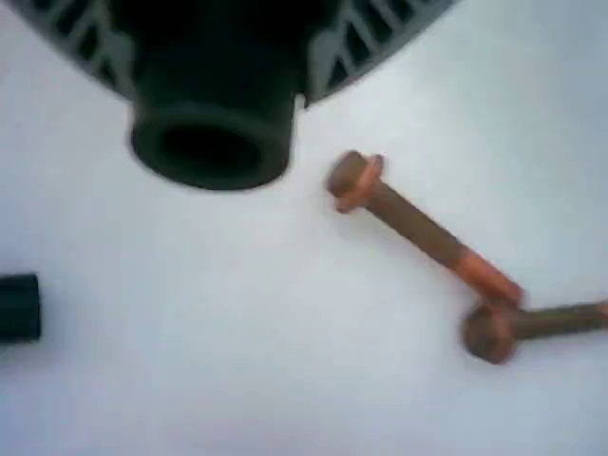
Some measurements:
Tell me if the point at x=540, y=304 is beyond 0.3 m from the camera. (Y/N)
N
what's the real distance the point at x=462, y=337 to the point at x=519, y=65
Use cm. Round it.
The distance is about 16 cm.
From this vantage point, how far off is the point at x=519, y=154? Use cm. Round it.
Its depth is about 25 cm.
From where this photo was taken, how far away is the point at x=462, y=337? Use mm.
Depth: 256 mm.
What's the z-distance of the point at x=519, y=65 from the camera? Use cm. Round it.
25 cm.
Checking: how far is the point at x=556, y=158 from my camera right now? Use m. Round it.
The depth is 0.24 m.
